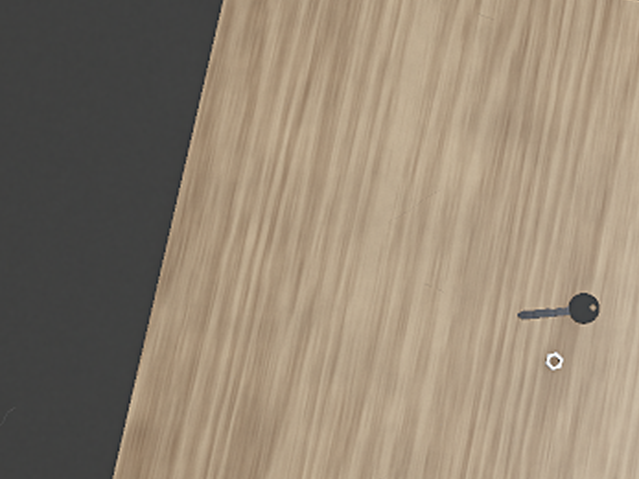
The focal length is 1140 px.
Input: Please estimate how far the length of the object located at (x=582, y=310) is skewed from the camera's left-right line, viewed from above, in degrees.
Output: 14°.
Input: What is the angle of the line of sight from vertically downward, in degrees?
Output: 11°.
